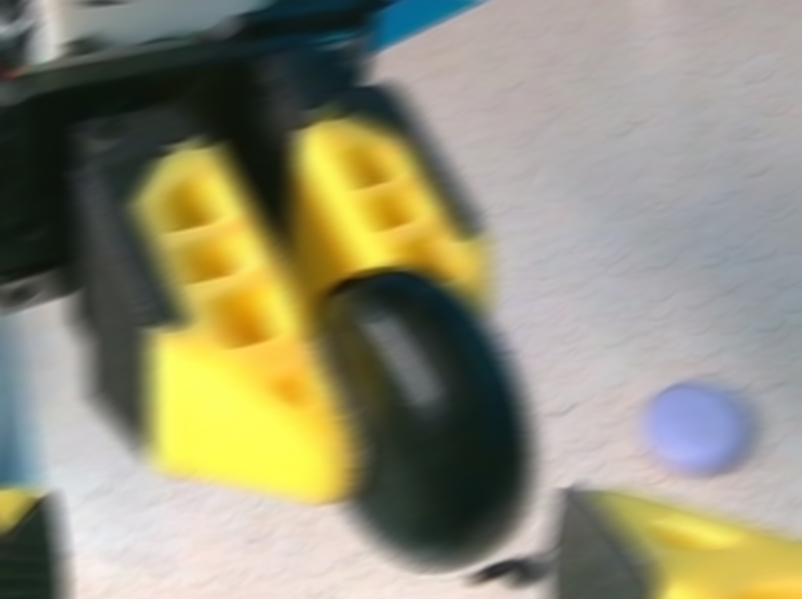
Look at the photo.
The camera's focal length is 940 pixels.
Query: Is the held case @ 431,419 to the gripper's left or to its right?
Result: Right
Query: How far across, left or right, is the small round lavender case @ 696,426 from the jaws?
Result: Right: 7.8 in
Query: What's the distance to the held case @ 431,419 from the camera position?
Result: 5.3 in
